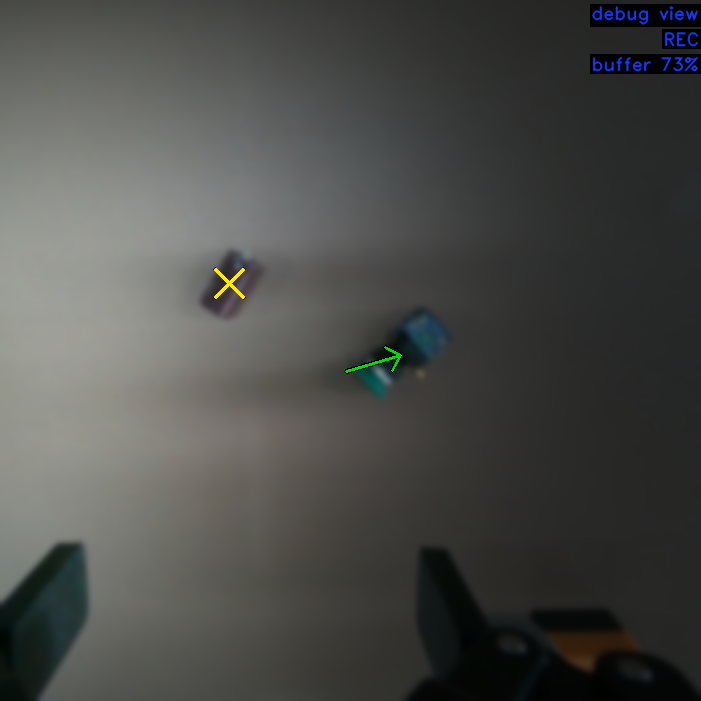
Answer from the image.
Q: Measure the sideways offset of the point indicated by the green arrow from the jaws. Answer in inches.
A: right: 4.0
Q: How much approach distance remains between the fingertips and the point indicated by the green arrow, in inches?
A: 12.1
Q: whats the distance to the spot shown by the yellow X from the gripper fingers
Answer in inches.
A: 12.3
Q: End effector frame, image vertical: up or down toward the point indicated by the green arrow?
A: up
